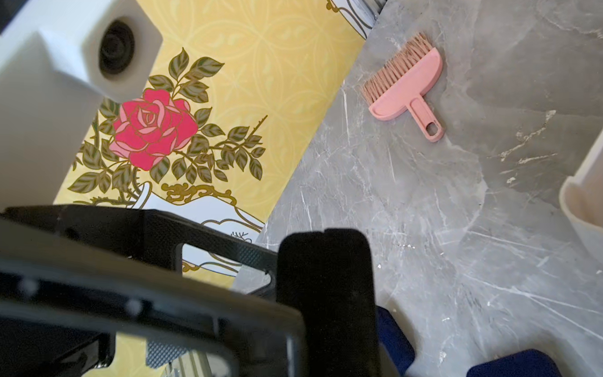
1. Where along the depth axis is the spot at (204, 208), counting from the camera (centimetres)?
~59.3 centimetres
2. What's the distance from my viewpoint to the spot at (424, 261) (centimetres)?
~30.5 centimetres
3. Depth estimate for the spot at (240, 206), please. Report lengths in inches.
~24.6 inches
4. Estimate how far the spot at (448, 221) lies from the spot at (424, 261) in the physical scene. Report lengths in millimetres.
~45 millimetres
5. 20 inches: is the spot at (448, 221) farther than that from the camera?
no
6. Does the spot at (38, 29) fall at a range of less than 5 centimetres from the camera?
no
